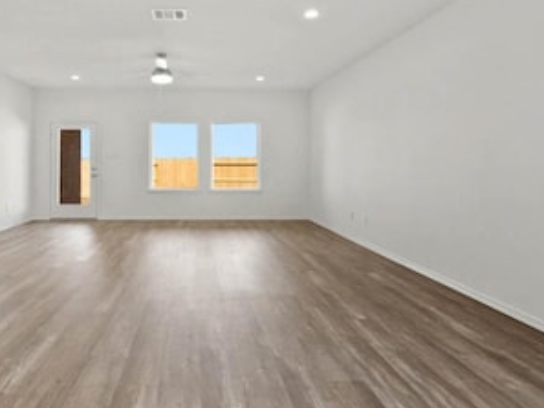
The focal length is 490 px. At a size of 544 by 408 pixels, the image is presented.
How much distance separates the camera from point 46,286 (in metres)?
4.22

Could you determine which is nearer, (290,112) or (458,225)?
(458,225)

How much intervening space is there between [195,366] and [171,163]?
24.2ft

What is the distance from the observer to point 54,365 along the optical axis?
101 inches

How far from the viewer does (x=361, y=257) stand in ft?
20.0

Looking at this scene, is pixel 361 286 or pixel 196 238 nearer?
pixel 361 286

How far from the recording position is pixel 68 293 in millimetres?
4007

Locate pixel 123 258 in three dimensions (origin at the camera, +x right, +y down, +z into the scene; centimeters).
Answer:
(-176, 64, 558)

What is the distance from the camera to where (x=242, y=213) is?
9801 mm

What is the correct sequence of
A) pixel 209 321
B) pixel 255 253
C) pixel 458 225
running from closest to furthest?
pixel 209 321 < pixel 458 225 < pixel 255 253

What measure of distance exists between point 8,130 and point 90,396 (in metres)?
7.05

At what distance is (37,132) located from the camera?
9.04m

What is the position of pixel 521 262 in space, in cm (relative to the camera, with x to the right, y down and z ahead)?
(173, 40, 374)

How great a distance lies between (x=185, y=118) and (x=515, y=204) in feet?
22.6

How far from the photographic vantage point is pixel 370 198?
6.69 m

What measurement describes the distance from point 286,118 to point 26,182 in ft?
17.2

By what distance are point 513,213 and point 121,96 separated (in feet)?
24.7

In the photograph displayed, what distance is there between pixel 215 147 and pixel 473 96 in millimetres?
6136

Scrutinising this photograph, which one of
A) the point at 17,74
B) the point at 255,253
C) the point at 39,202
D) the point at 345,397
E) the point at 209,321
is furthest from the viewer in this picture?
the point at 39,202

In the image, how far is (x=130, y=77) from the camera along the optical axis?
7948mm

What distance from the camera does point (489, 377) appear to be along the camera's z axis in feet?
8.90

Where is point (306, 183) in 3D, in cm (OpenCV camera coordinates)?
(64, -43, 993)

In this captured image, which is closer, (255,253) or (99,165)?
(255,253)
